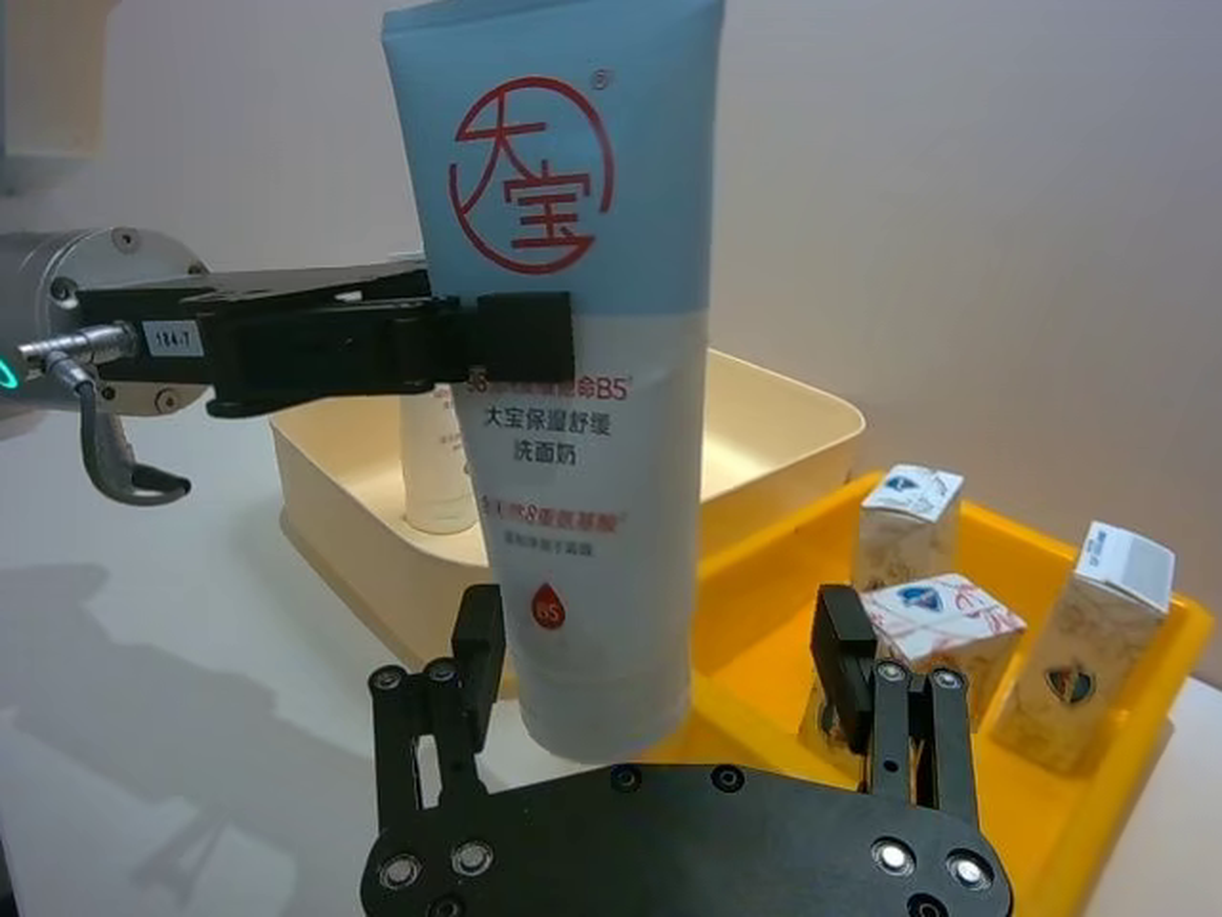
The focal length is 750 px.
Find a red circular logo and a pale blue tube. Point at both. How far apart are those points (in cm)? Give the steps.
Red circular logo: at (531, 170), depth ≈ 13.6 cm
Pale blue tube: at (558, 115), depth ≈ 13.0 cm
Difference across the image ≈ 0.9 cm
Depth difference = 13.6 - 13.0 = 0.6 cm
Distance = √(difference across the image² + depth difference²) = √(0.9² + 0.6²) = 1.1 cm
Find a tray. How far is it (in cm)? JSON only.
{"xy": [760, 606], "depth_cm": 39.2}
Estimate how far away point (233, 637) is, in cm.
37.8
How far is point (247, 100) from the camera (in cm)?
66.9
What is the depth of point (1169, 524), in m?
0.410
